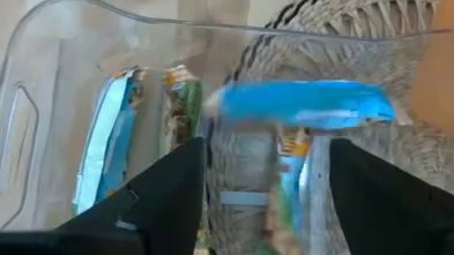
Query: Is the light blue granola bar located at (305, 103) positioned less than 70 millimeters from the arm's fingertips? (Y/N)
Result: N
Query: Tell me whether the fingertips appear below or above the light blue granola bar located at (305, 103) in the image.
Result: below
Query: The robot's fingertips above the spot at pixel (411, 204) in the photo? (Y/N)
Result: Y
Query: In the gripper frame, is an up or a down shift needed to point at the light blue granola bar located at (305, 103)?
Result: down
